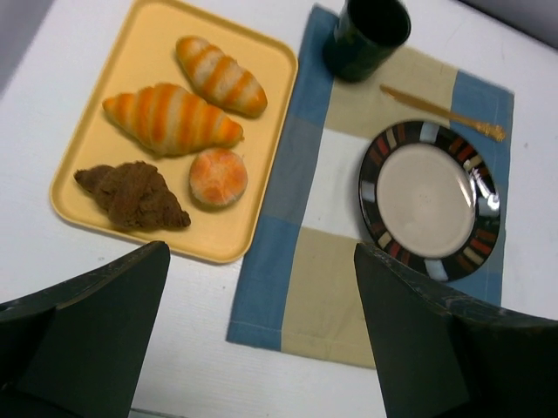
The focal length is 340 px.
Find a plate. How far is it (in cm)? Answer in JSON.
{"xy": [429, 198], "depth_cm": 47.3}
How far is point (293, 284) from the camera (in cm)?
40.6
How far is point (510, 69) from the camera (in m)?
0.58
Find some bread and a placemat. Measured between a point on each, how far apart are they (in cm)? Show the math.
Bread: at (220, 80), depth: about 40.0 cm
Placemat: at (297, 305), depth: about 40.2 cm
Offset across the image: about 27.9 cm
Depth offset = 40.2 - 40.0 = 0.2 cm
Total distance = sqrt(offset across the image^2 + depth offset^2) = sqrt(27.9^2 + 0.2^2) = 27.9 cm
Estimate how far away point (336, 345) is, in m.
0.40
